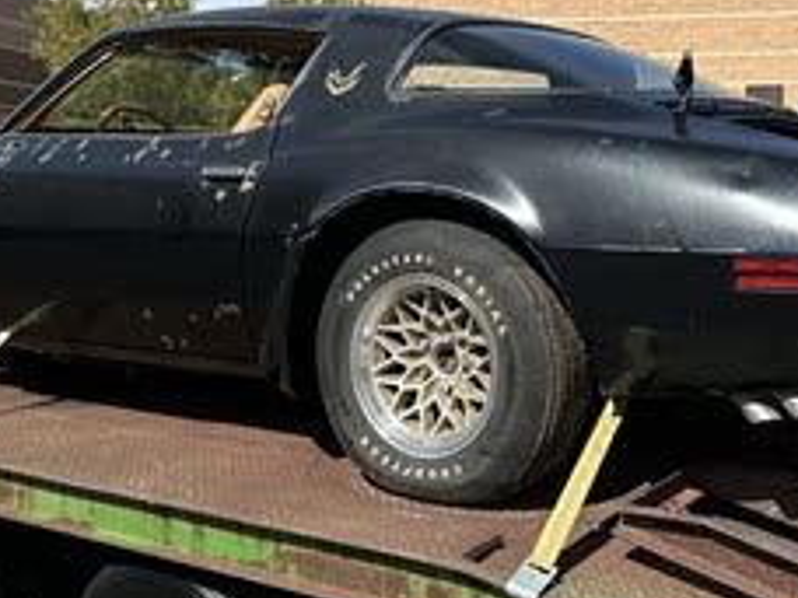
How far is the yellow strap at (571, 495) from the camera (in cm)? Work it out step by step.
Endpoints: (621, 399), (538, 570)
Actual size: about 39.4 cm
Apparent size = sqrt((621 - 538)^2 + (570 - 399)^2) = 190 px
Focal length: about 1340 px
Depth = focal length * actual size / apparent size = 1340 * 39.4 / 190 = 277.9 cm
